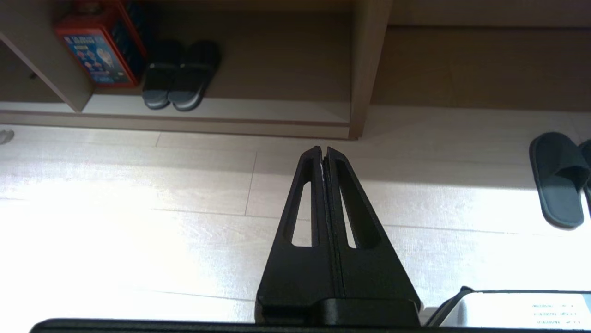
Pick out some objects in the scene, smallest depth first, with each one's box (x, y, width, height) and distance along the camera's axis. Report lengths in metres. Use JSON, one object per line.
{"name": "dark gray slipper", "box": [530, 132, 61, 96], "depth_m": 0.729}
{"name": "red box", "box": [54, 6, 91, 80], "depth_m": 0.790}
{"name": "dark gray slipper", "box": [168, 40, 53, 71], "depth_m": 0.915}
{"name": "dark gray slipper", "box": [142, 40, 42, 70], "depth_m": 0.923}
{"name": "dark gray slipper", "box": [0, 130, 14, 15], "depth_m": 0.940}

